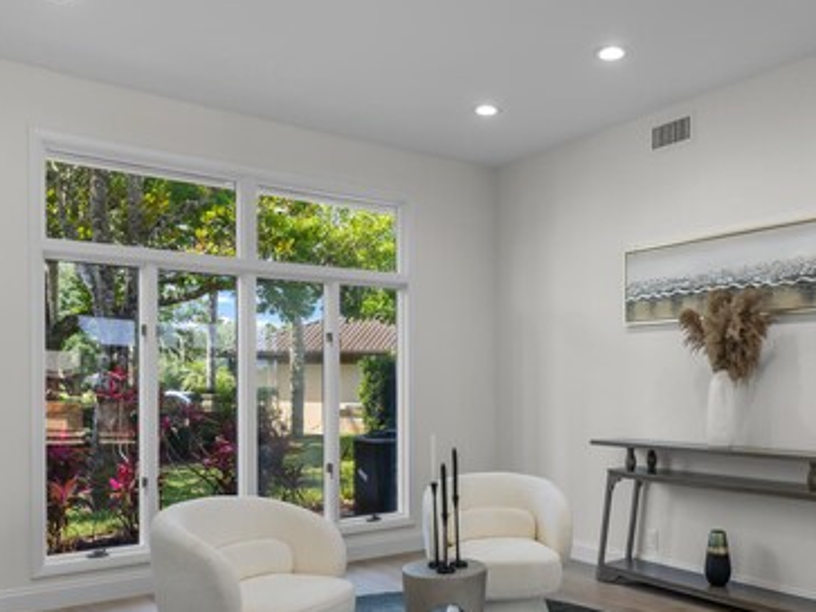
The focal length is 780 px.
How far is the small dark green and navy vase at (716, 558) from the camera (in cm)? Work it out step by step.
Opposite edges: (717, 528), (717, 588)
True size ≈ 32.8 cm
Size in the image = 588 - 528 = 60 px
Depth = focal length · true size / size in the image = 780 · 32.8 / 60 = 426.4 cm
